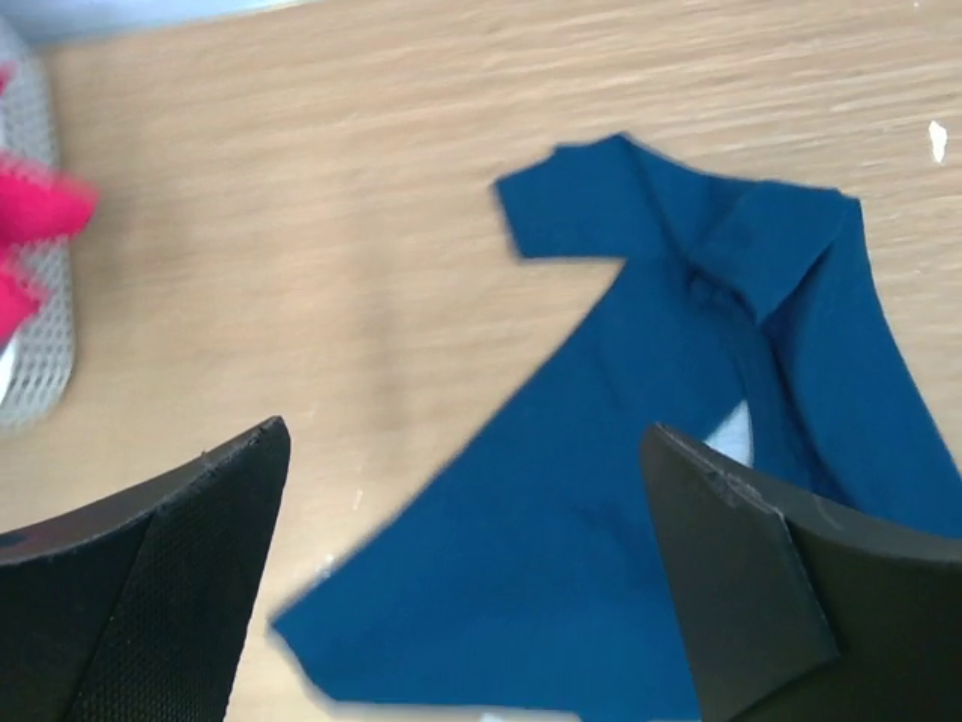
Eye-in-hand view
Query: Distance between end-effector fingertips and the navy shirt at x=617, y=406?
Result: Looks like 11.0 inches.
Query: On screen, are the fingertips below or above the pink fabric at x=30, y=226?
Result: The fingertips appear below the pink fabric at x=30, y=226 in the image.
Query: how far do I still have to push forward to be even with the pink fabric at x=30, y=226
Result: Still 8.2 inches.
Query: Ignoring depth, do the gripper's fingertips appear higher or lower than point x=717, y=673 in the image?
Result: In the image, the gripper's fingertips appear higher than point x=717, y=673.
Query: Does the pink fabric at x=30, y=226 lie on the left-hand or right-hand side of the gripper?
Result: That's left.
